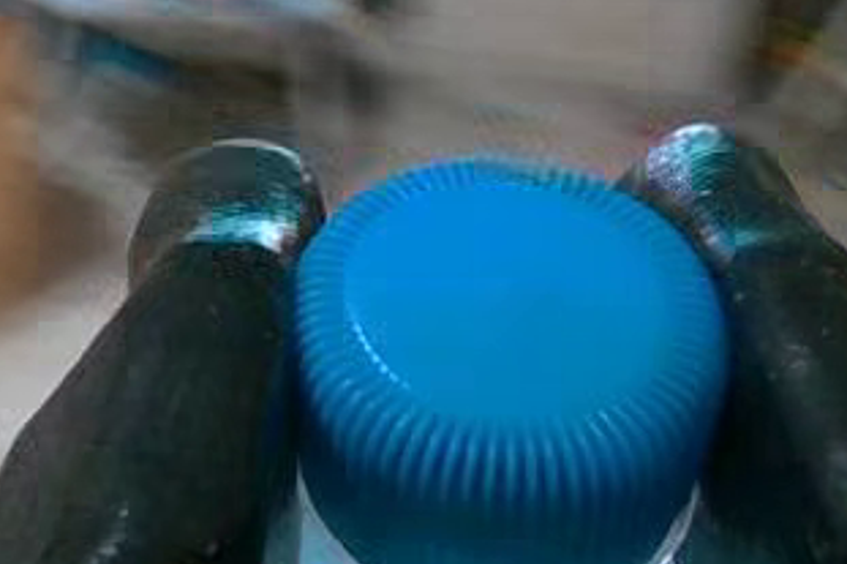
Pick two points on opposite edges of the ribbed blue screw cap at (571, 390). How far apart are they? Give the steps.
True span ~ 2.7 cm
Edges: (300, 390), (723, 390)
Span in the image = 723 - 300 = 423 px
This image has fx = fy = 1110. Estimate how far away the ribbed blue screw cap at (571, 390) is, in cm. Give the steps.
Distance from the camera = focal length * true span / span in the image = 1110 * 2.7 / 423 = 7.1 cm
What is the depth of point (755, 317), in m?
0.072
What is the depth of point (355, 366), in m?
0.068
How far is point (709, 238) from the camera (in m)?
0.078
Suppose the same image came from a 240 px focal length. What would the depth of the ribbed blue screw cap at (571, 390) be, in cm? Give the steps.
Distance from the camera = focal length * true span / span in the image = 240 * 2.7 / 423 = 1.5 cm
